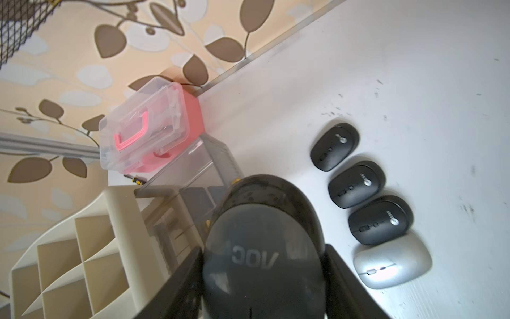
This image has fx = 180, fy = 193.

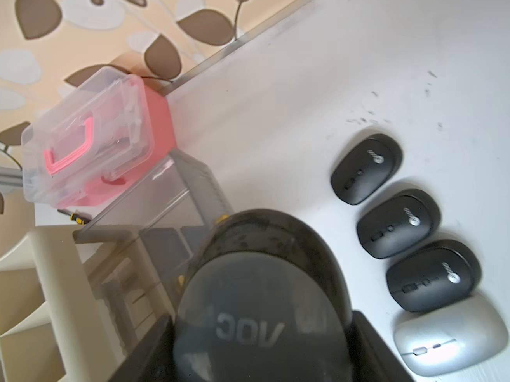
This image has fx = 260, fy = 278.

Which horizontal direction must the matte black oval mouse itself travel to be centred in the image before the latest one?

left

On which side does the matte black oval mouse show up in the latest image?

right

